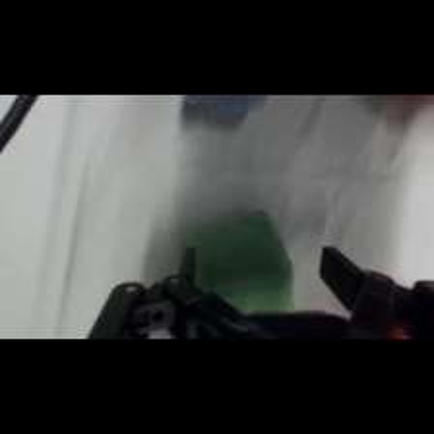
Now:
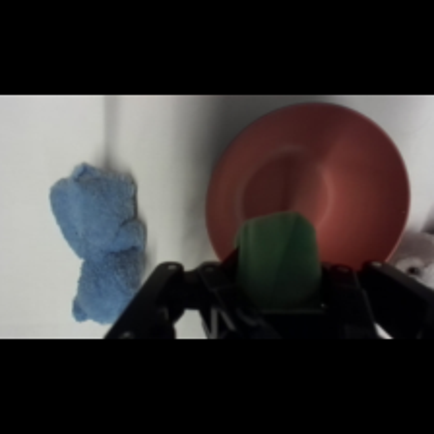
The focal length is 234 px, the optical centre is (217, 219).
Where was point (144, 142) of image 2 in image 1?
out of view
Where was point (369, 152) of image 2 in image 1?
out of view
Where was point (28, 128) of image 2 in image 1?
out of view
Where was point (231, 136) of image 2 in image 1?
out of view
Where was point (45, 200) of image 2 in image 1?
out of view
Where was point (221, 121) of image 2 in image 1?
out of view
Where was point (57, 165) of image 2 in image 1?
out of view
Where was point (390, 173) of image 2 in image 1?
out of view
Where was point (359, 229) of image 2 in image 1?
out of view
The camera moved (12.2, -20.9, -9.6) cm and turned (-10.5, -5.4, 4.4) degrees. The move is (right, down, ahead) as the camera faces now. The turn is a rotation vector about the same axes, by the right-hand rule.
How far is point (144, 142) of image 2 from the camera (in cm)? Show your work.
Same point in image 1: out of view, so can't triangulate
Depth by eye ≈ 24.7 cm
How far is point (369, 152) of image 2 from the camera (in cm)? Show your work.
Same point in image 1: out of view, so can't triangulate
Depth by eye ≈ 20.7 cm
